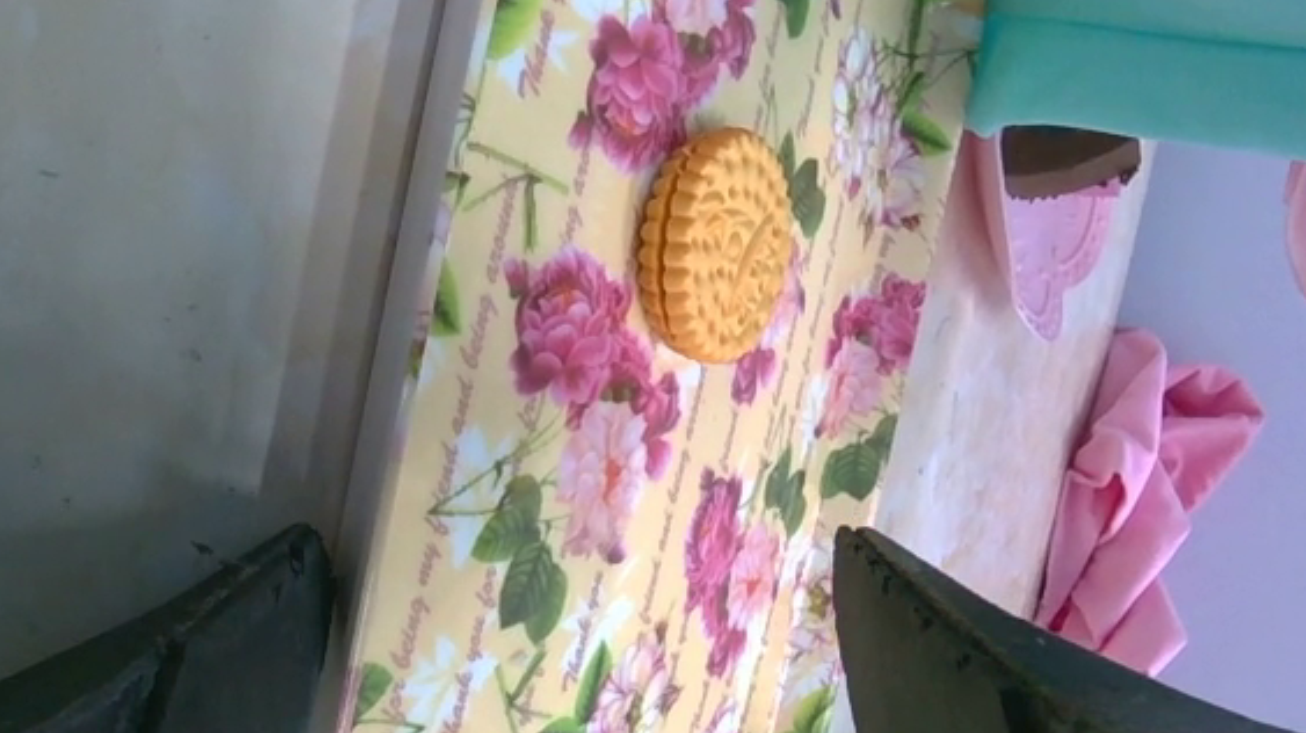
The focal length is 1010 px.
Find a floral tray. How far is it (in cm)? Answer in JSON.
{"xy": [599, 669], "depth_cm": 22.0}
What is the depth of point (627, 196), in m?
0.193
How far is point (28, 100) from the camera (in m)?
0.108
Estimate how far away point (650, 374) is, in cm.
21.2
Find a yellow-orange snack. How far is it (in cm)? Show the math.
Position in the image: (715, 235)
Edge pixels: (715, 131), (715, 363)
Size in pixels = 363 - 131 = 232 px
Physical size ≈ 4.6 cm
Distance from the camera = focal length · physical size / size in pixels = 1010 · 4.6 / 232 = 20.0 cm
